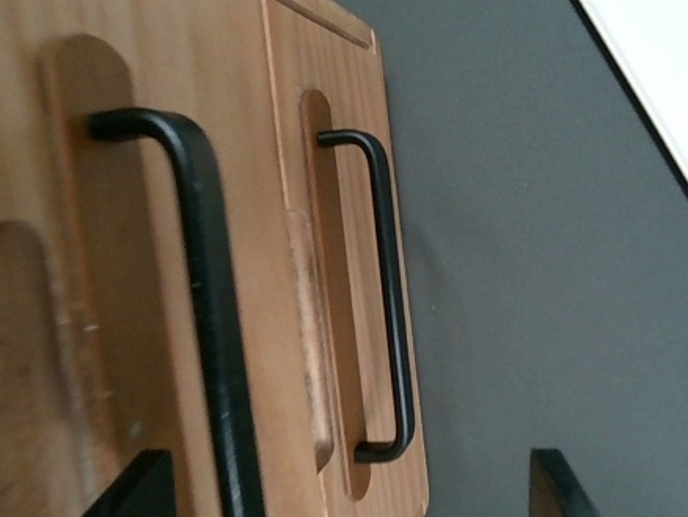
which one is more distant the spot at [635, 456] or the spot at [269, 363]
the spot at [635, 456]

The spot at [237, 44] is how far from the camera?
23.0 centimeters

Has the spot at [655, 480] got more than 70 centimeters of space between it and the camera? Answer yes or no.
no

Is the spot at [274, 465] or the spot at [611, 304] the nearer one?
the spot at [274, 465]

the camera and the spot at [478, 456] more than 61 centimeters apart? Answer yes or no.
no

